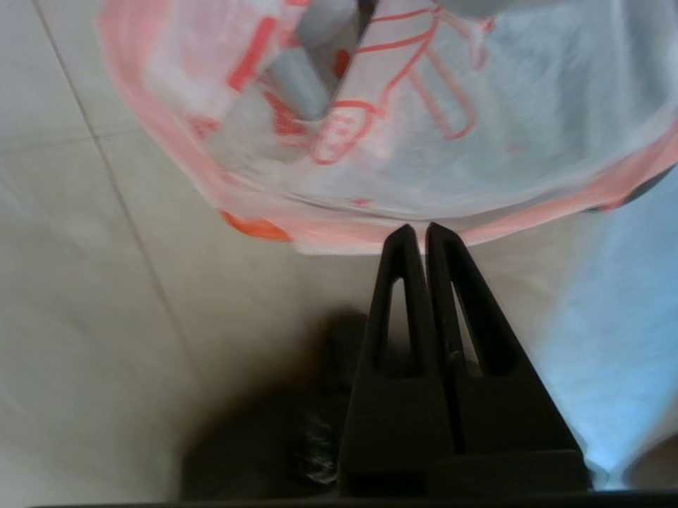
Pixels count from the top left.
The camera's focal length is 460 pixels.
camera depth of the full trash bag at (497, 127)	22 centimeters
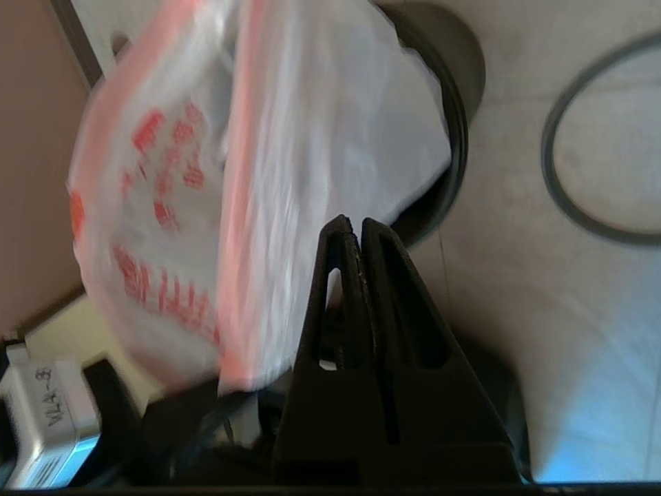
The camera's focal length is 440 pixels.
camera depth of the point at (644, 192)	55 centimeters
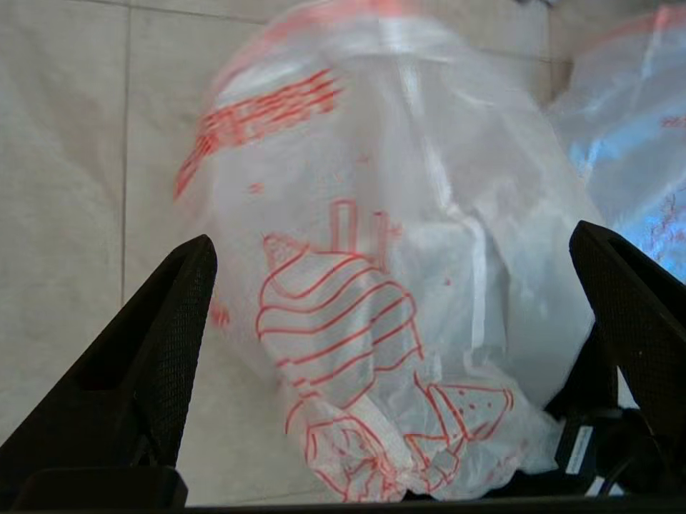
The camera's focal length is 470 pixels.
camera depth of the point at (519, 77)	73 centimeters
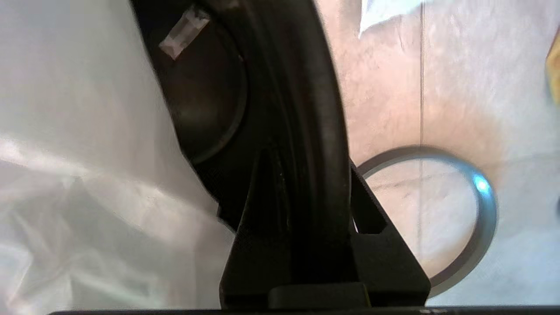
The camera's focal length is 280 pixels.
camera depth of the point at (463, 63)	32 centimeters
